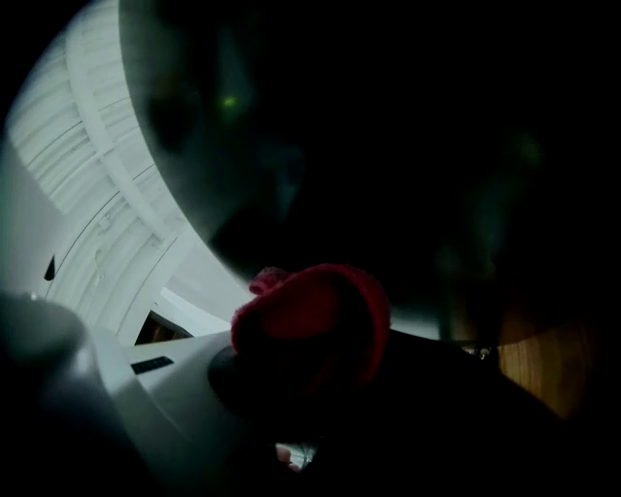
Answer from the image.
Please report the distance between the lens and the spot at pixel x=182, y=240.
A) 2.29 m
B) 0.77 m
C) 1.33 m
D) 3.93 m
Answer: C
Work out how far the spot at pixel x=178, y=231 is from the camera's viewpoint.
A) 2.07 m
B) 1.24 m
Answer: B
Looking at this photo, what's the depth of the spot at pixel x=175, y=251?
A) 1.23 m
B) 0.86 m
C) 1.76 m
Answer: A
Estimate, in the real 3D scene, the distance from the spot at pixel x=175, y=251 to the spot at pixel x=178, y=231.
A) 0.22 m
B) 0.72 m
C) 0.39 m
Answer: A
